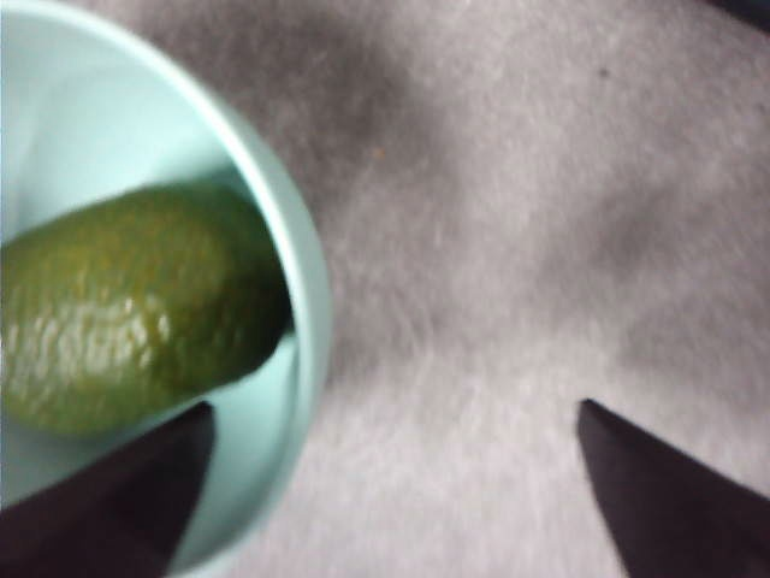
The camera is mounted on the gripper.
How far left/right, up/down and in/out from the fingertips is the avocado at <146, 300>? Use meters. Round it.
Left: 0.05 meters, then up: 0.03 meters, then back: 0.01 meters

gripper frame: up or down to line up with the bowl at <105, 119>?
Up

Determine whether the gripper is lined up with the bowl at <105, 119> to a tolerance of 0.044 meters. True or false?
False

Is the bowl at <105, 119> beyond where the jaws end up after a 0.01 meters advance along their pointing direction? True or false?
True

